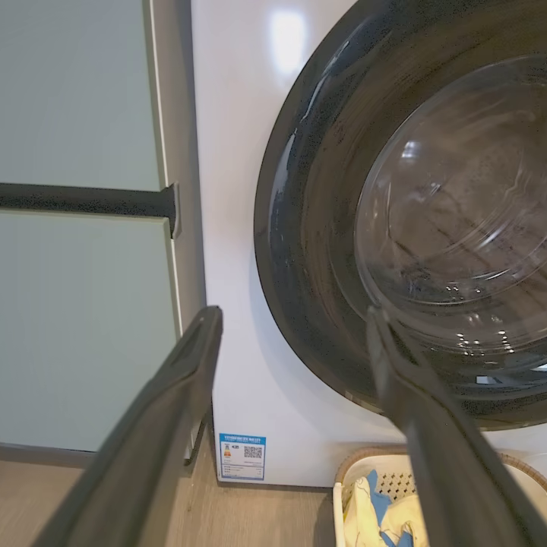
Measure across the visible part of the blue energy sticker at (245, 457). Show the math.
Real span ~ 6.6 cm
Endpoints: (220, 456), (265, 458)
Span in the image = sqrt((265 - 220)**2 + (458 - 456)**2) = 45 px
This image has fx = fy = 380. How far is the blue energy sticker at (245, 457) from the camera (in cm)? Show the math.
Distance = focal length * real span / span in the image = 380 * 6.6 / 45 = 55.7 cm
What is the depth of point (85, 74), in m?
0.31
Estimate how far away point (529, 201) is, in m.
0.36
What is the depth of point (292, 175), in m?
0.32
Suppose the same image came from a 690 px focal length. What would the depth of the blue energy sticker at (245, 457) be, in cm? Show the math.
Distance = focal length * real span / span in the image = 690 * 6.6 / 45 = 101.2 cm
